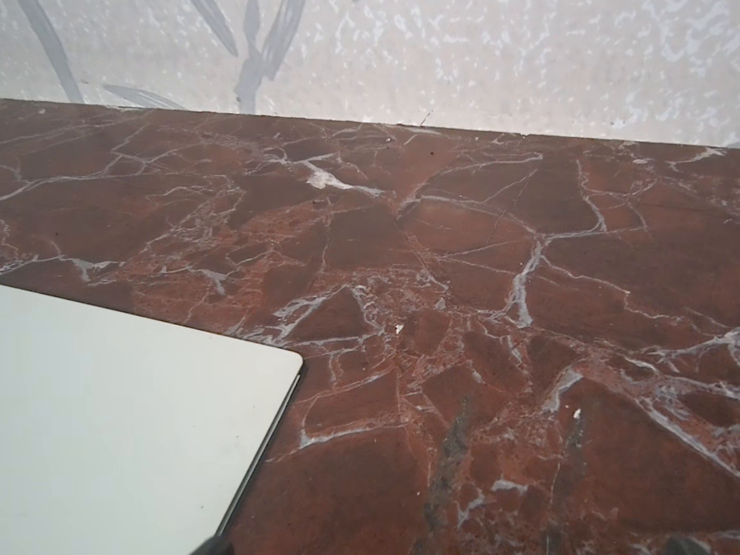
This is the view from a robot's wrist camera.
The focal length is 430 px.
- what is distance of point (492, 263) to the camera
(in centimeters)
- 27.0 centimeters
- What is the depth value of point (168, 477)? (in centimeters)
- 19.7 centimeters
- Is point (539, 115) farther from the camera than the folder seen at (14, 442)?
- Yep
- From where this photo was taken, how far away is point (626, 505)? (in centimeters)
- 15.5 centimeters
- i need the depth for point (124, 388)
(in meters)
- 0.235 meters
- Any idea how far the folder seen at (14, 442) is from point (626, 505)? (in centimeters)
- 27.0 centimeters
